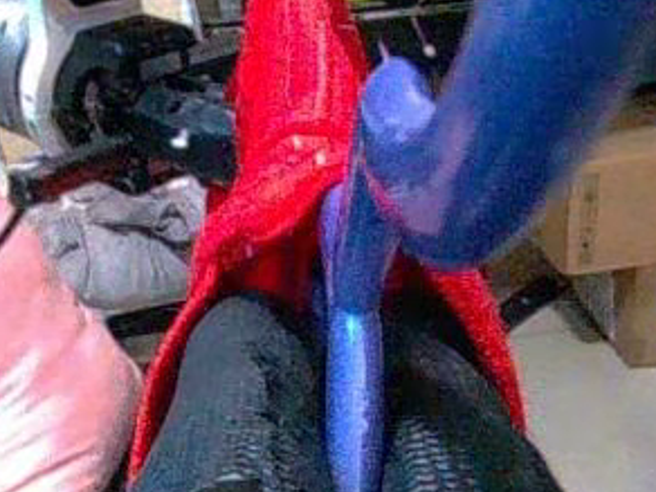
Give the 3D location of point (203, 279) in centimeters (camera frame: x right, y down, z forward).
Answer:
(-1.3, 0.3, 9.2)

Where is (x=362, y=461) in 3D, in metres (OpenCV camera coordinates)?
(0.002, 0.016, 0.066)

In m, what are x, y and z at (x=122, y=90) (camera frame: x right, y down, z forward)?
(-0.073, -0.054, 0.315)

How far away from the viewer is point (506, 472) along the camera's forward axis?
0.211 feet

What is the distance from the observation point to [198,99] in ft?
1.011

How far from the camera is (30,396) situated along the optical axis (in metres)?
0.799

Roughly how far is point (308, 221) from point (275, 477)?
0.113 ft

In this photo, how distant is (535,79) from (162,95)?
27.1 cm

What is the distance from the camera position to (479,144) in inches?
2.20

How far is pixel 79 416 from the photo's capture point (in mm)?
821

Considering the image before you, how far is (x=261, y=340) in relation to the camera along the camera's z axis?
0.074 m

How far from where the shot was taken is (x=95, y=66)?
1.025 feet

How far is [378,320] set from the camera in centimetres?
7.4

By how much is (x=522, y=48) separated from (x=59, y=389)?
816mm

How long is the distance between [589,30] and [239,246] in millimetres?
44

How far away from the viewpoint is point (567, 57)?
5.5cm
